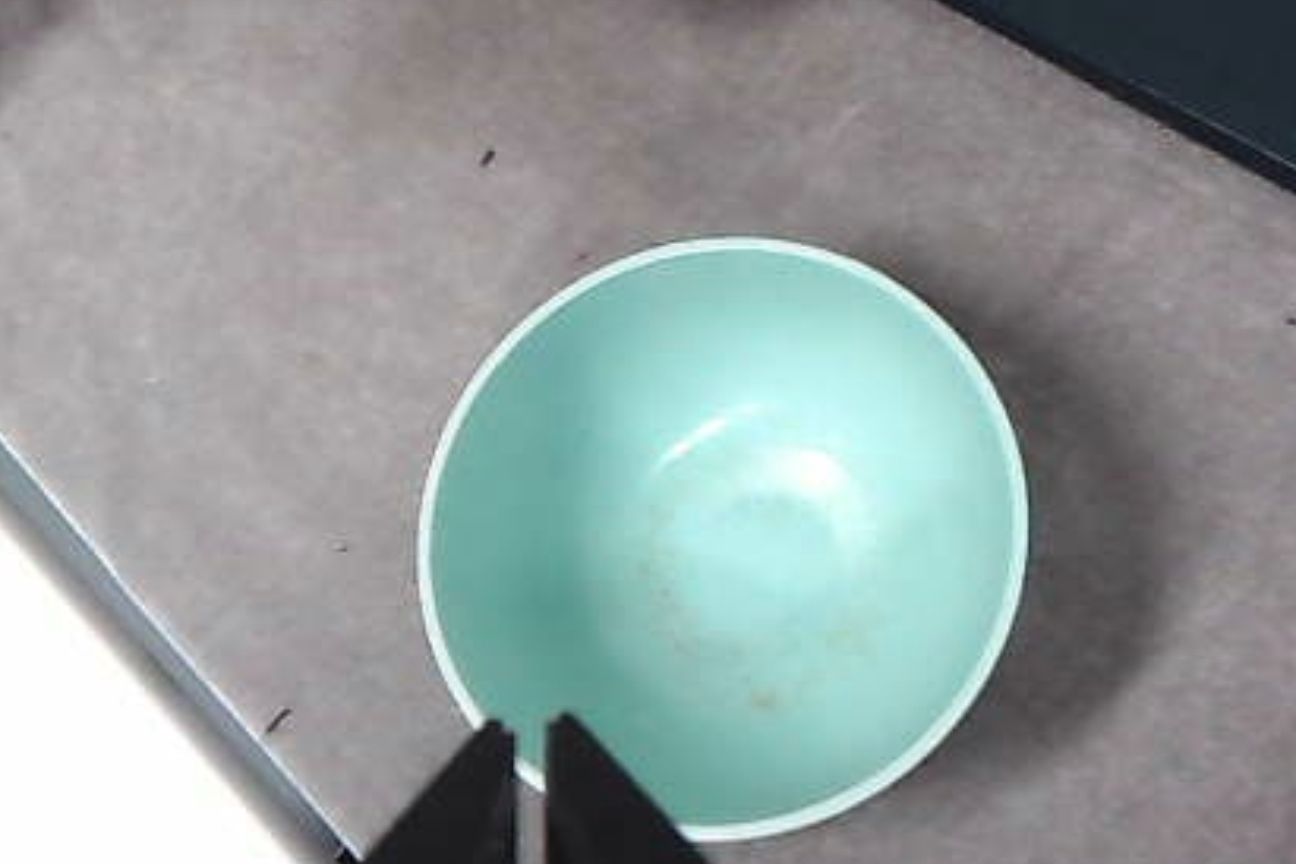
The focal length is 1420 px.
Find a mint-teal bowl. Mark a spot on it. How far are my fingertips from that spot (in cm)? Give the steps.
Where the fingertips would meet: pixel (534, 766), depth ≈ 12.3 cm
Mint-teal bowl: pixel (726, 509), depth ≈ 32.8 cm
Forward = object depth - fingertip depth = 32.8 - 12.3 = 20.5 cm
Right of the fingertips ≈ 4.6 cm
Down from the fingertips ≈ -1.0 cm
Straight-line distance = sqrt(forward^2 + right^2 + down^2) = sqrt(20.5^2 + 4.6^2 + (-1.0)^2) = 21.0 cm
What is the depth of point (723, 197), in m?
0.36
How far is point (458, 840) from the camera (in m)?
0.10
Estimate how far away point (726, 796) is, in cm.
27.4
